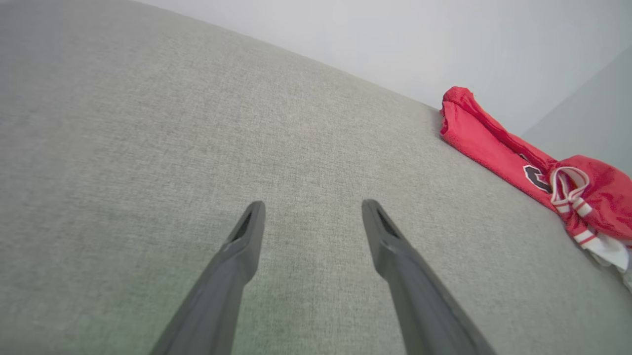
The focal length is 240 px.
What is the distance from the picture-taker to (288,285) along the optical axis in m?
0.142

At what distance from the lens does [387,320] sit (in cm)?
15.1

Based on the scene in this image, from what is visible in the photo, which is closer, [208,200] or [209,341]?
[209,341]

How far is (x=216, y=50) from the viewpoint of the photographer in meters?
0.272

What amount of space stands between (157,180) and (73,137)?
0.063m

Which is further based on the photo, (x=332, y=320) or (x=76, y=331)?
(x=332, y=320)

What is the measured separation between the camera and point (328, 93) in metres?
0.289

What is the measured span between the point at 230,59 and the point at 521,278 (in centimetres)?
36.1

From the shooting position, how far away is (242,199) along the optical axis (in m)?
0.162

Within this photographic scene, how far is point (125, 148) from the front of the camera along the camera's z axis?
157 millimetres

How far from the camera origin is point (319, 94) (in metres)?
0.280

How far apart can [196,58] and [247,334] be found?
24.9 centimetres

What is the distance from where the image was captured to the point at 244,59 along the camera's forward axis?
0.918ft

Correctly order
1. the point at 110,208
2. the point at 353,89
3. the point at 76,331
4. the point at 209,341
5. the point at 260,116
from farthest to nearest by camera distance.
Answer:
the point at 353,89 > the point at 260,116 > the point at 110,208 > the point at 76,331 > the point at 209,341

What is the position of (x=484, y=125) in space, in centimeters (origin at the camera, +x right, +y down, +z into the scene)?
(26.5, -6.9, 37.3)

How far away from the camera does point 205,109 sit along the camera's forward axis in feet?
0.661

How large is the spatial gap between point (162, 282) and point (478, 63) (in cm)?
66.5

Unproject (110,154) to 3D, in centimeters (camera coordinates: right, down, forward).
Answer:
(-12.9, -1.0, 15.2)

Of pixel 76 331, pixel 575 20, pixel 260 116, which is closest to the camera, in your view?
pixel 76 331

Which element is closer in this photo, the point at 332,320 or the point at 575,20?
the point at 332,320

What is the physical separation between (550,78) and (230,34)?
0.719 metres

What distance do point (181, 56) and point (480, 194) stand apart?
0.346 metres

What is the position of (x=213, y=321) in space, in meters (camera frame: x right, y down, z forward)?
(-0.025, 0.038, 0.060)
